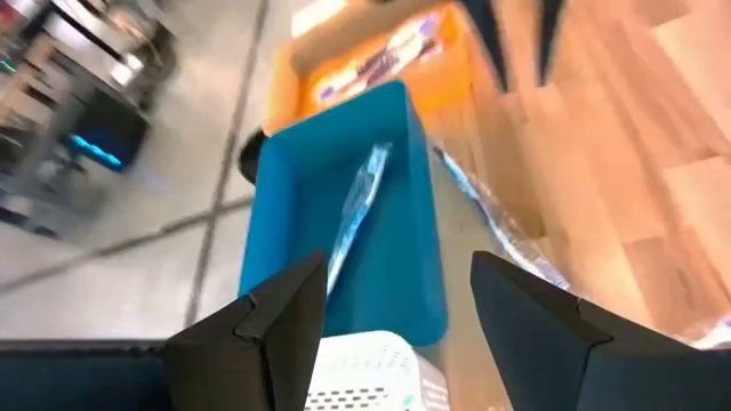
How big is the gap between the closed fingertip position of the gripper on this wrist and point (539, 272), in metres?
0.211

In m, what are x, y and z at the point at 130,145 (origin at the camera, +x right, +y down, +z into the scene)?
(-1.933, -0.516, 2.990)

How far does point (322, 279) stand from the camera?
0.313 ft

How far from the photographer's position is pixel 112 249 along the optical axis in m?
2.514

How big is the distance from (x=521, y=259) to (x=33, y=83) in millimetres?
3816

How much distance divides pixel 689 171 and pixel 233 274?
5.841ft

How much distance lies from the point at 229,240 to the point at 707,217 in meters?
1.928

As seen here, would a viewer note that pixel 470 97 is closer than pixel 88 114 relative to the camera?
Yes

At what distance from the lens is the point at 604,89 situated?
330 millimetres

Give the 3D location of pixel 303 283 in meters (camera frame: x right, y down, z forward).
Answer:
(-0.014, 0.016, 0.081)

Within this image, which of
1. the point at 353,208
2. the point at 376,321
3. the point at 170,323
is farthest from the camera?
the point at 170,323

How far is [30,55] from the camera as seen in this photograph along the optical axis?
2785 mm

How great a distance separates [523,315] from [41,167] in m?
3.524

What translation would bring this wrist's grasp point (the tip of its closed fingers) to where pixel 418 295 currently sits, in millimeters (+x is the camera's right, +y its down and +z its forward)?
(35, 57, 217)

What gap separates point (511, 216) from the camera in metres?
0.319

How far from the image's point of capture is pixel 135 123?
3063mm

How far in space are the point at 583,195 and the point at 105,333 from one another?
255.2cm

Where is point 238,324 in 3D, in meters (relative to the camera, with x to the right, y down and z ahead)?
(-0.022, 0.020, 0.064)

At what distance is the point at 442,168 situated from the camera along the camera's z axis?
1.246 ft

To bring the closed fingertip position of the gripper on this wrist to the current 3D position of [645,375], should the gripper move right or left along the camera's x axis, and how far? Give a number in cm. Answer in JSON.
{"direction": "right", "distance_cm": 2.7}

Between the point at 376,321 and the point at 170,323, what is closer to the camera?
the point at 376,321

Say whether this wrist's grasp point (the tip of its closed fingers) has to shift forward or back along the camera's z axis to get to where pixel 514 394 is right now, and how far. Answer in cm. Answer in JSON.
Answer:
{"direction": "back", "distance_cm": 2.7}

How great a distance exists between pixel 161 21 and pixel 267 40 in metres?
2.634

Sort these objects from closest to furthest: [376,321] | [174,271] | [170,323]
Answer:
[376,321] < [170,323] < [174,271]

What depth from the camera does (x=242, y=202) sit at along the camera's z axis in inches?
79.35

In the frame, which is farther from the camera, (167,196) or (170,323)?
(167,196)

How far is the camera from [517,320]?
3.15 inches
